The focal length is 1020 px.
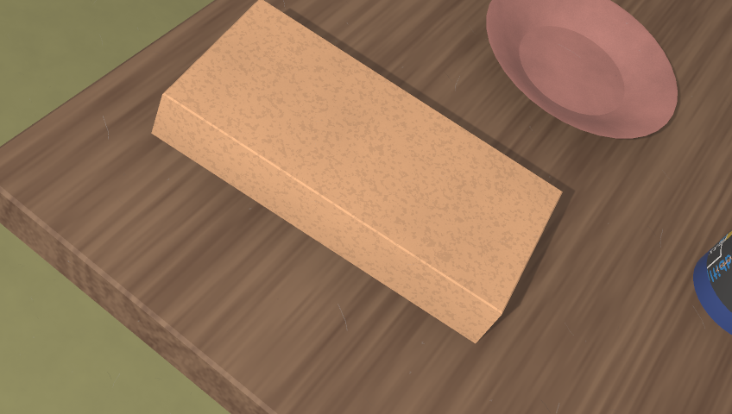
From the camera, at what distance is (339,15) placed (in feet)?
2.27

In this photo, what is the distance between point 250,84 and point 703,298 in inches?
12.41

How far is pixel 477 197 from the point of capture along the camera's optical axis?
1.926 ft

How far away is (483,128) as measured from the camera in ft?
2.22

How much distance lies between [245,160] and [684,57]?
1.337 ft

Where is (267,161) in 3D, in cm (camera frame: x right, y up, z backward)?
(-5.3, 2.4, -55.0)

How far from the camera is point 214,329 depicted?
52.2 centimetres

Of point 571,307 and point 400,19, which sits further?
point 400,19

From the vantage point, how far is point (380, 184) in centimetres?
56.8

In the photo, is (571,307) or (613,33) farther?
(613,33)

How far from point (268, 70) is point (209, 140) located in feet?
0.19

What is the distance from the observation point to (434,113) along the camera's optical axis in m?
0.61

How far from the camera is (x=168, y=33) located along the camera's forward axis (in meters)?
0.63

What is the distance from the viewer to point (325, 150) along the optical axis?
0.57 meters

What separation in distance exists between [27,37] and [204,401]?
0.69 m

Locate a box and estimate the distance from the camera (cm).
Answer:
(360, 166), 57.0 cm

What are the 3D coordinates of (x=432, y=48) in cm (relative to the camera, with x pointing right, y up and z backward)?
(4.6, 10.9, -70.4)

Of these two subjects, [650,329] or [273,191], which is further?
[650,329]
